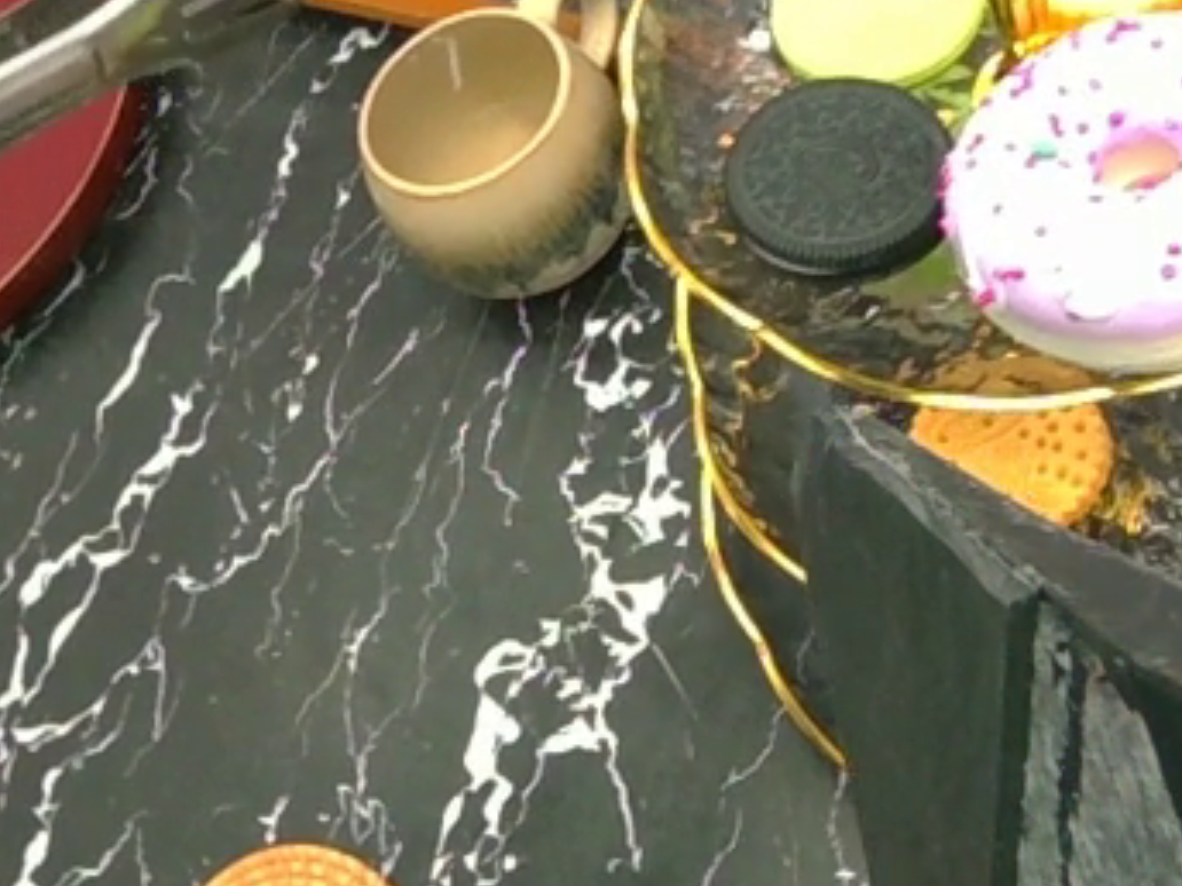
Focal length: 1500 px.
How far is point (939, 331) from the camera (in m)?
0.282
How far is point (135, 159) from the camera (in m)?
0.737
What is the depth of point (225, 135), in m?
0.719
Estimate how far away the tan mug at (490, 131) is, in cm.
56.8
